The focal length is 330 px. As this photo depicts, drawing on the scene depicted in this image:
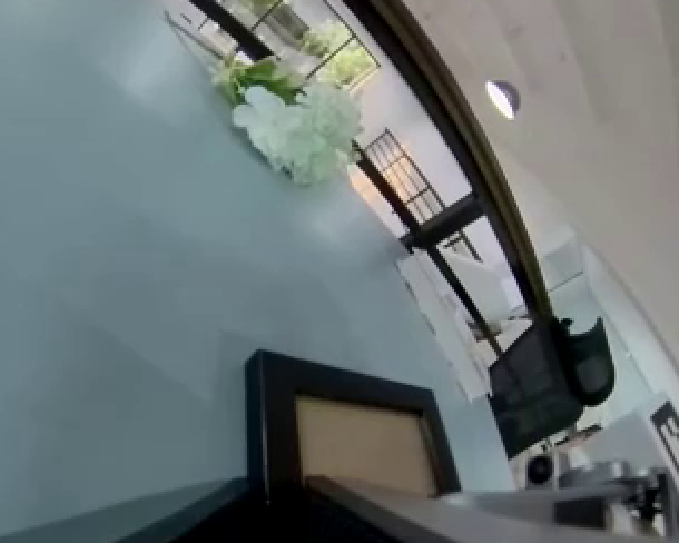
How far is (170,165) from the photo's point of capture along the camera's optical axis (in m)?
0.164

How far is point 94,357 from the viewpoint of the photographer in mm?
78

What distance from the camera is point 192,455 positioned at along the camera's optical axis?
0.285ft

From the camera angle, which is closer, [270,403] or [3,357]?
[3,357]

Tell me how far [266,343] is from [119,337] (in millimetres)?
73

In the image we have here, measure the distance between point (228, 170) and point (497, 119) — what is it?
20.873 feet

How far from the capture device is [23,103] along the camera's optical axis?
97mm

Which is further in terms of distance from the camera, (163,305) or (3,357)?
(163,305)

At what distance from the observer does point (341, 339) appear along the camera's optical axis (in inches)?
8.76

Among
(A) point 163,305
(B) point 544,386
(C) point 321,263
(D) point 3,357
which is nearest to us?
(D) point 3,357

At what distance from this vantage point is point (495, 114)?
5.453m

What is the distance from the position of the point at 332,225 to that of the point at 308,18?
642.8 centimetres

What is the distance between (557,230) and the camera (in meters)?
4.434

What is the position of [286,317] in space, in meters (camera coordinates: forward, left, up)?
(0.179, 0.028, -0.025)

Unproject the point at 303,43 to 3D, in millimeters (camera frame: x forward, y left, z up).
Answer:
(5322, 459, 3951)

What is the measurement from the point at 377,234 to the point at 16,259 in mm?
485

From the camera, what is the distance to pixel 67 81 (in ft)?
0.420

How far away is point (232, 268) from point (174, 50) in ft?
0.876

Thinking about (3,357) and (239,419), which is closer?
(3,357)

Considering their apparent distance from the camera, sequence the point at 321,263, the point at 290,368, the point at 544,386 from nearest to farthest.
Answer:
the point at 290,368 < the point at 321,263 < the point at 544,386

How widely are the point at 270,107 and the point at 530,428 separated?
4.307ft

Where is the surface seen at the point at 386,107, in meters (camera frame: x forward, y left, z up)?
(5.971, -0.906, 2.949)

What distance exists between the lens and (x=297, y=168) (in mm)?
309
